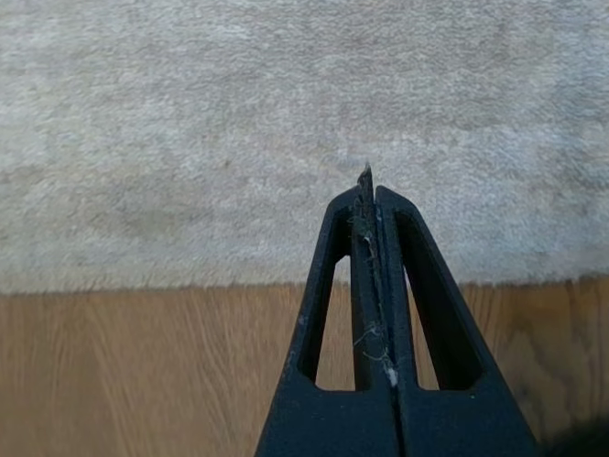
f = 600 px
The rug at pixel 146,82 appears at a camera distance of 478mm.
In this image, point 181,375 is behind point 497,211 by roughly 98mm.
From the viewpoint of this photo, the floor at pixel 6,413 is 617mm away.
In camera coordinates, point 191,249 has a depth of 524mm.
Point 3,325 and point 442,20 differ in depth, and the closer of them is point 442,20.
The depth of point 527,280 is 494mm.
From the look of it, point 244,388 is 579mm from the camera.
